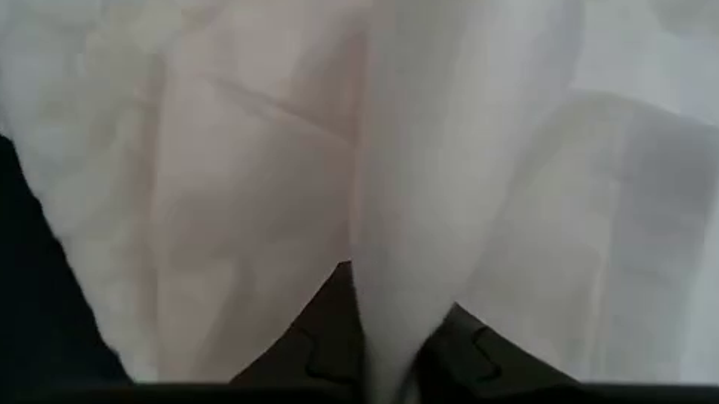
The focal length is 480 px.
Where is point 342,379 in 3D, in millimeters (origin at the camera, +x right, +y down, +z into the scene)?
(-2, 22, 59)

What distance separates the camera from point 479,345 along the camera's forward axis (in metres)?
0.068

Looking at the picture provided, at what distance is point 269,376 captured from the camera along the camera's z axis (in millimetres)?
58

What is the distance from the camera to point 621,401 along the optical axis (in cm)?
3.6

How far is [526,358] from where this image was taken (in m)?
0.066

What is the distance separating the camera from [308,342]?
6.7 centimetres

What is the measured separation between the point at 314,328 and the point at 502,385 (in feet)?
0.089

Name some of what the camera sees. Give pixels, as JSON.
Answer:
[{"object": "small white cloth", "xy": [443, 187]}]

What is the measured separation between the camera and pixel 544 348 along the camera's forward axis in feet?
0.522

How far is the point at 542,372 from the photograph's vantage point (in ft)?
0.205

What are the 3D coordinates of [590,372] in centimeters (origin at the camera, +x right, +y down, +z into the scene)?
(7.5, 5.5, 16.1)

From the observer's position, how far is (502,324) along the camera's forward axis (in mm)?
158
